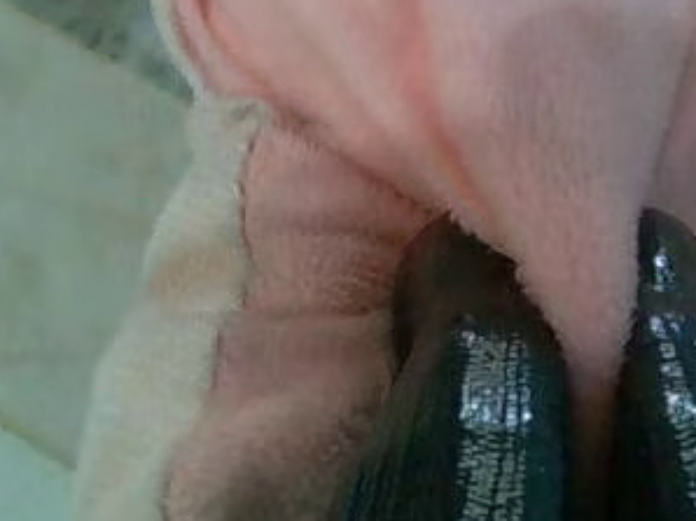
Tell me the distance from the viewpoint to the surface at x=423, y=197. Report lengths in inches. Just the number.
3.5
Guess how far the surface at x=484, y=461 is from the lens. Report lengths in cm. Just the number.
6.0
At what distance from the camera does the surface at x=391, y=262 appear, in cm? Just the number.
9.2
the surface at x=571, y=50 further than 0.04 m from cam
yes
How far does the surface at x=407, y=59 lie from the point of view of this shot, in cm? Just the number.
8.5
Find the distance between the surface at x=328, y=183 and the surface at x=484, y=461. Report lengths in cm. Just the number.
4.3
